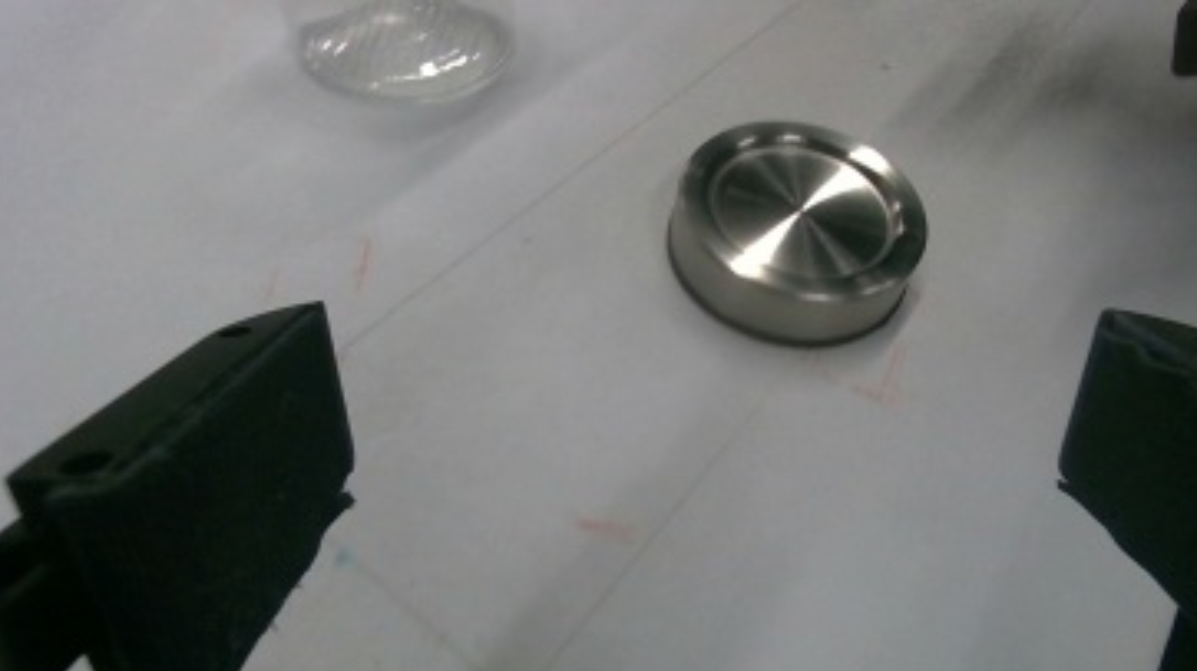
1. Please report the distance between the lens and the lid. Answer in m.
0.199
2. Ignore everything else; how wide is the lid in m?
0.069
